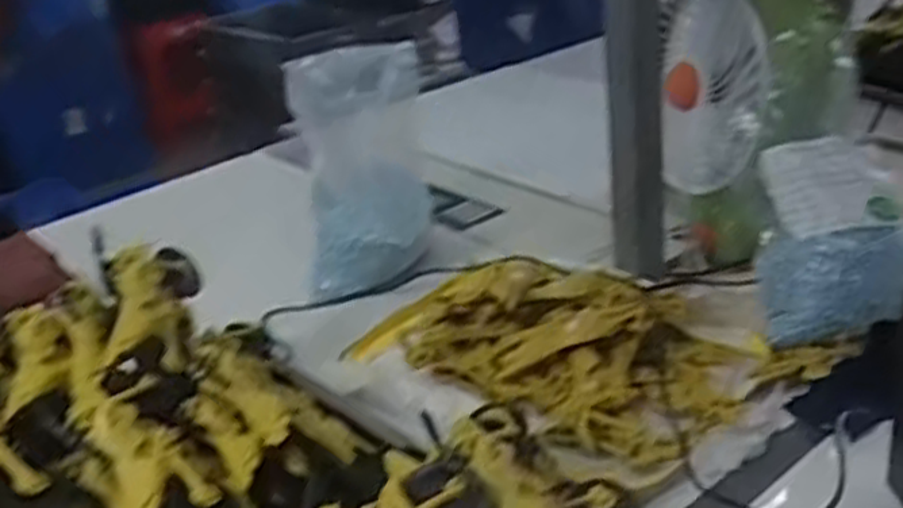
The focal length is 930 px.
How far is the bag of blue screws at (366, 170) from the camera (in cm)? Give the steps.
Edge pixels: (345, 47), (375, 286)
True size ≈ 20.1 cm
Apparent size = √((375 - 345)² + (286 - 47)²) = 241 px
Distance = focal length × true size / apparent size = 930 × 20.1 / 241 = 77.6 cm
